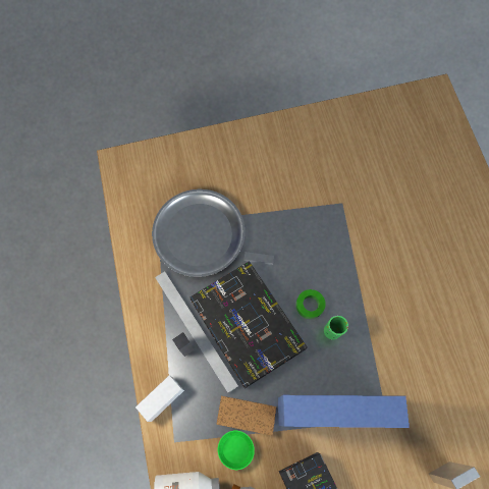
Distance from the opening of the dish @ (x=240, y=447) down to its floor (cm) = 1.5
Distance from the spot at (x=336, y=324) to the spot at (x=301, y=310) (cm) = 7.8
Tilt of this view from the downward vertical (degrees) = 19
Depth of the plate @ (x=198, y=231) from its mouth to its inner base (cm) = 1.7
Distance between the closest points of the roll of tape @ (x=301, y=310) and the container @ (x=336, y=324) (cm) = 2.1
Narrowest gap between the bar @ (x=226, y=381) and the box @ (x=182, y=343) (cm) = 1.0
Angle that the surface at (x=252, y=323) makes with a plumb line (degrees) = 90
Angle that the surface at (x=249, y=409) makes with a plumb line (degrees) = 90
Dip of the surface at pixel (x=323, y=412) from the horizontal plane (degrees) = 0
